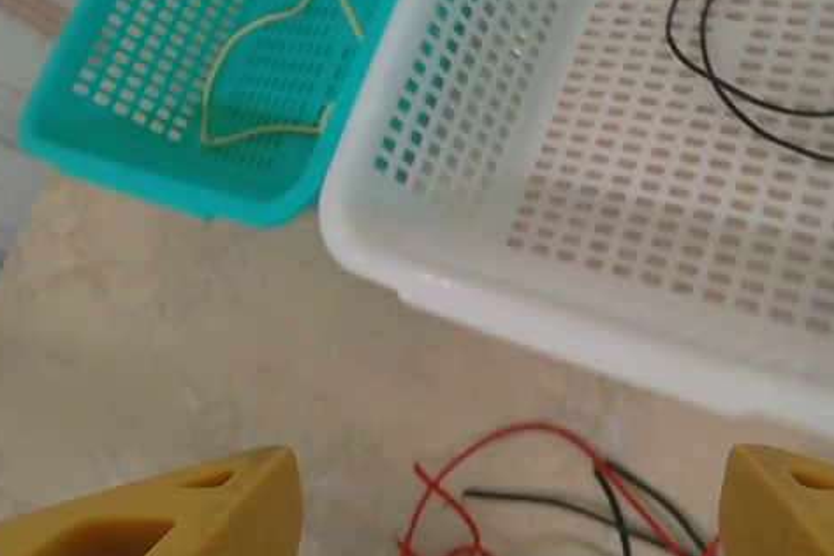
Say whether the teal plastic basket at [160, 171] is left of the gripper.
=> Yes.
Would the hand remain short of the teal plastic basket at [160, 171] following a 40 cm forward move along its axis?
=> No.
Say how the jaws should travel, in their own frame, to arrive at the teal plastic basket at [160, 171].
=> Left by 19.8 cm, down by 7.3 cm, forward by 28.9 cm.
